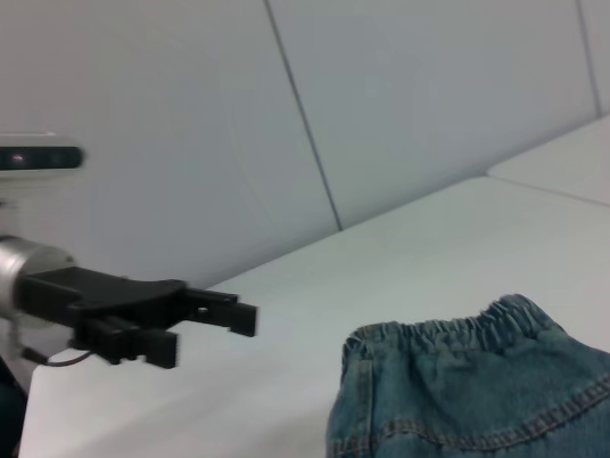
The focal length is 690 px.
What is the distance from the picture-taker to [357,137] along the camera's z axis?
858mm

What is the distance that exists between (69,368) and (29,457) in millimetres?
162

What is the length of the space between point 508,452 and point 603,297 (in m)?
0.188

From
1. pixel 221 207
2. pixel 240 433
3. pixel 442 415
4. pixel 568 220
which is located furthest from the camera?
pixel 221 207

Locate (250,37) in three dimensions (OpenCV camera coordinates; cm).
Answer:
(-6.2, -21.9, 78.3)

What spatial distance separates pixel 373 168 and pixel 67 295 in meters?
0.517

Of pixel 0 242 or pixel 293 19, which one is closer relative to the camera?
pixel 0 242

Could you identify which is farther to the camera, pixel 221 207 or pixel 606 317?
pixel 221 207

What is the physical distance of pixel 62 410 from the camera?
65.9 cm

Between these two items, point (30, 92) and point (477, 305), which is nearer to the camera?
point (477, 305)

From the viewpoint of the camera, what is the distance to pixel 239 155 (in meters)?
0.819

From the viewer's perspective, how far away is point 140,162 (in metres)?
0.786

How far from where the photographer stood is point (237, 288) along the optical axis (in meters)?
0.806

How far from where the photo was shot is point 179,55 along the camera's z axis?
30.13 inches

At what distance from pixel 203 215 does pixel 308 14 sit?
10.51 inches

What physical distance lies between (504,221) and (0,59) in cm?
54.9

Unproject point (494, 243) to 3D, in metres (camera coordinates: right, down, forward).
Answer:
(0.188, 0.014, 0.687)

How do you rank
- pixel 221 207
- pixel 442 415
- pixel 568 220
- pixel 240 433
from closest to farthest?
pixel 442 415 → pixel 240 433 → pixel 568 220 → pixel 221 207

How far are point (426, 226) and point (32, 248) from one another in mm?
456

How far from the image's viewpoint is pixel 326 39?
31.93 inches

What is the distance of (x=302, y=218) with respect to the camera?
0.865m

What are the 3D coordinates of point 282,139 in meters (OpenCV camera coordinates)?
(-0.027, -0.108, 0.830)

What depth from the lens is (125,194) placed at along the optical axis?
0.791 m
